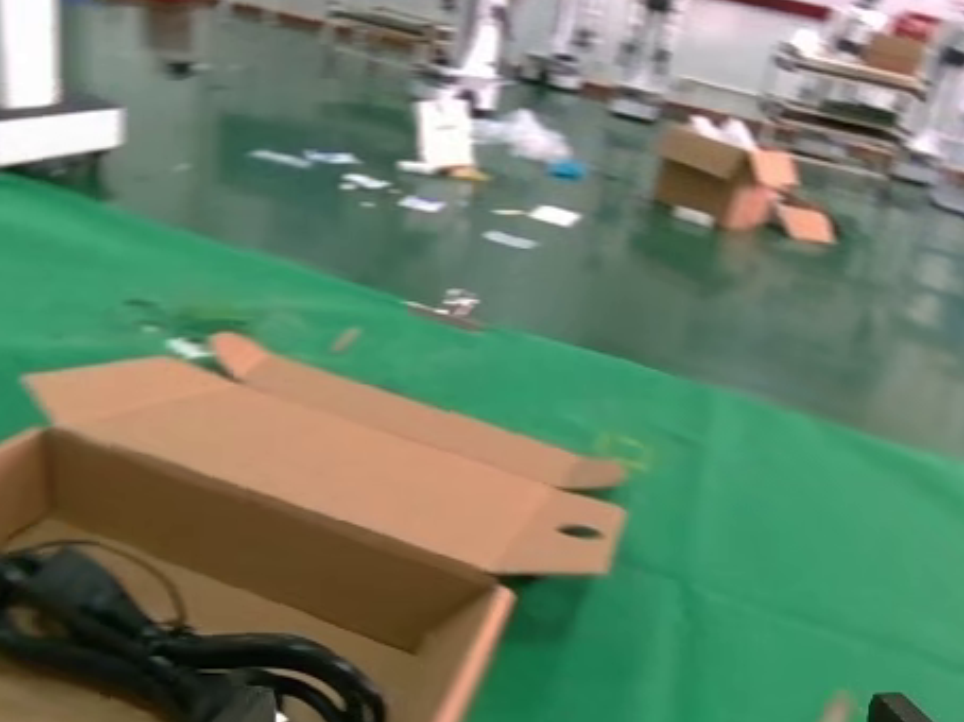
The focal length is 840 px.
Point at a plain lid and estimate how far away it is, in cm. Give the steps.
Location: (472, 514)
Opposite edges: (46, 373), (610, 560)
Apparent size = sqrt((610 - 46)^2 + (560 - 373)^2) = 594 px
Physical size ≈ 32.1 cm
Depth = focal length * physical size / apparent size = 840 * 32.1 / 594 = 45.4 cm
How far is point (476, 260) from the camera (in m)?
3.260
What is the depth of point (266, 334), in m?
0.646
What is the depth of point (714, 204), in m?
4.078
